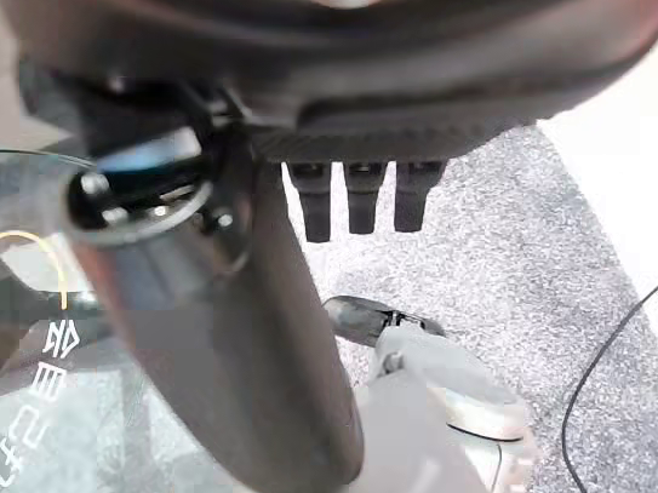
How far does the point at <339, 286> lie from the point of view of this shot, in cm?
56.7 cm
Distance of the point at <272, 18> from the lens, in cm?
4.5 cm
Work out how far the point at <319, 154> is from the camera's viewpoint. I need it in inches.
2.9 in
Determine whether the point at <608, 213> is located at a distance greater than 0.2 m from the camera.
Yep
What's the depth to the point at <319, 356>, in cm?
8.7 cm
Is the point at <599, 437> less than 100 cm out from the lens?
Yep
